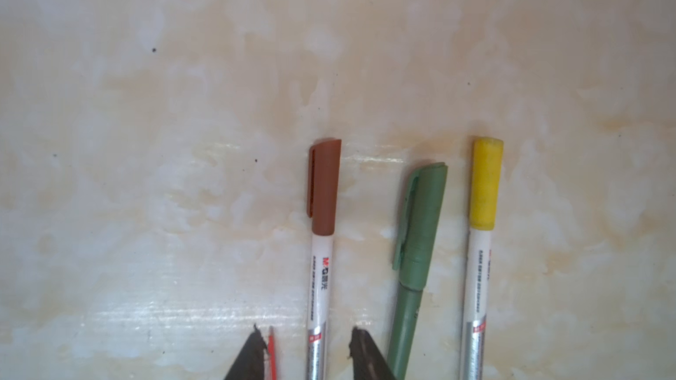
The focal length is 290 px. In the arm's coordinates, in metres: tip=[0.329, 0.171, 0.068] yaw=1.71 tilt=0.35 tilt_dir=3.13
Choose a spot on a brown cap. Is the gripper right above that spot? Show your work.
Brown cap: pixel (325, 192)
Going straight down, the gripper lands at: (298, 270)
Gap right in the picture ≈ 0.013 m
Gap up in the picture ≈ 0.040 m
Picture right, in the arm's axes = (cos(yaw), sin(yaw)) = (cos(1.71), sin(1.71)) = (-0.139, 0.990)
Picture up, in the arm's axes = (-sin(yaw), cos(yaw)) = (-0.990, -0.139)
Move = gap right × picture right + gap up × picture up = 0.013 × (-0.139, 0.990) + 0.040 × (-0.990, -0.139) = (-0.041, 0.007) m
New position = tip + move = (0.329, 0.171) + (-0.041, 0.007) = (0.288, 0.178) m
Length of the move = √((-0.041)² + 0.007²) = 0.042 m
Lined up (within 0.02 m)? 0.042 ≥ 0.02, so no
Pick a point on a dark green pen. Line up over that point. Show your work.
Dark green pen: pixel (413, 275)
Going straight down, the gripper lands at: (298, 270)
Gap right in the picture ≈ 0.056 m
Gap up in the picture ≈ 0.001 m
Picture right, in the arm's axes = (cos(yaw), sin(yaw)) = (cos(1.71), sin(1.71)) = (-0.139, 0.990)
Picture up, in the arm's axes = (-sin(yaw), cos(yaw)) = (-0.990, -0.139)
Move = gap right × picture right + gap up × picture up = 0.056 × (-0.139, 0.990) + 0.001 × (-0.990, -0.139) = (-0.009, 0.055) m
New position = tip + move = (0.329, 0.171) + (-0.009, 0.055) = (0.320, 0.226) m
Length of the move = √((-0.009)² + 0.055²) = 0.056 m
Lined up already (within 0.02 m)? 0.056 ≥ 0.02, so no
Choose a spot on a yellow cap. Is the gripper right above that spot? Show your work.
Yellow cap: pixel (486, 184)
Going straight down, the gripper lands at: (298, 270)
Gap right in the picture ≈ 0.090 m
Gap up in the picture ≈ 0.042 m
Picture right, in the arm's axes = (cos(yaw), sin(yaw)) = (cos(1.71), sin(1.71)) = (-0.139, 0.990)
Picture up, in the arm's axes = (-sin(yaw), cos(yaw)) = (-0.990, -0.139)
Move = gap right × picture right + gap up × picture up = 0.090 × (-0.139, 0.990) + 0.042 × (-0.990, -0.139) = (-0.054, 0.083) m
New position = tip + move = (0.329, 0.171) + (-0.054, 0.083) = (0.275, 0.254) m
Length of the move = √((-0.054)² + 0.083²) = 0.099 m
Lined up (within 0.02 m)? 0.099 ≥ 0.02, so no
